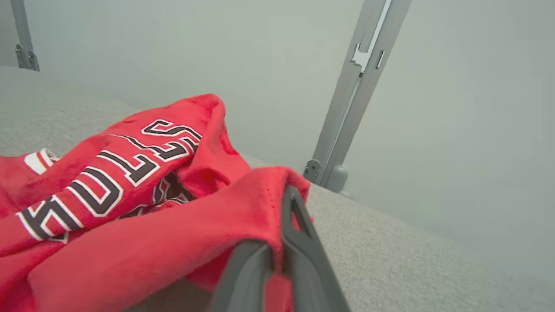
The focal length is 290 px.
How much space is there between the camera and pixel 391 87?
57.8cm

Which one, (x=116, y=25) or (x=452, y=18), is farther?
(x=116, y=25)

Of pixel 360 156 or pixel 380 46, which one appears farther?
pixel 360 156

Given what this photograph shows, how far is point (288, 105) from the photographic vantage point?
0.66 meters

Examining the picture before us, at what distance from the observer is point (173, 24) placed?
0.68 m

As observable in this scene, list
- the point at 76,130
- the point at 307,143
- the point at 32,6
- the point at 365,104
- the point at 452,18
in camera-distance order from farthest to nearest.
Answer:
the point at 32,6 > the point at 307,143 > the point at 365,104 > the point at 452,18 > the point at 76,130

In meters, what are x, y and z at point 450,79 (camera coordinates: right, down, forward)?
(0.315, -0.139, 0.535)

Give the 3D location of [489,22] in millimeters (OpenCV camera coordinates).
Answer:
(349, -220, 483)

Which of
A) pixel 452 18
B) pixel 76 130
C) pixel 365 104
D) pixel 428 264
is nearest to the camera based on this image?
pixel 428 264

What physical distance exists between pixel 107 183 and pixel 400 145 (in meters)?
0.57

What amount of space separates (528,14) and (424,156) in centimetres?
28.4

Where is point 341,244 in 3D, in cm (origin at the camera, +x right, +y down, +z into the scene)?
(6.3, 8.7, 28.0)

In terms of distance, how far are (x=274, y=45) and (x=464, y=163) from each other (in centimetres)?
45.8

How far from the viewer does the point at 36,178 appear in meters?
0.21

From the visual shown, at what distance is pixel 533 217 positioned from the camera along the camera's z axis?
22.33 inches

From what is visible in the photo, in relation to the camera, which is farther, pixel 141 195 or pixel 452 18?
pixel 452 18

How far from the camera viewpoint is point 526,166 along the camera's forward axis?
0.54 m

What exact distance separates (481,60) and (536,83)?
97mm

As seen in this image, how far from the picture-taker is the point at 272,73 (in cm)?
64.7

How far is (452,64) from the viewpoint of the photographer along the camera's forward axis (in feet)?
1.72

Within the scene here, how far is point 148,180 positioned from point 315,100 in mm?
480

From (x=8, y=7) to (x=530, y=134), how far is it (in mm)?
1362

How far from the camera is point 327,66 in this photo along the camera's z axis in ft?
1.97
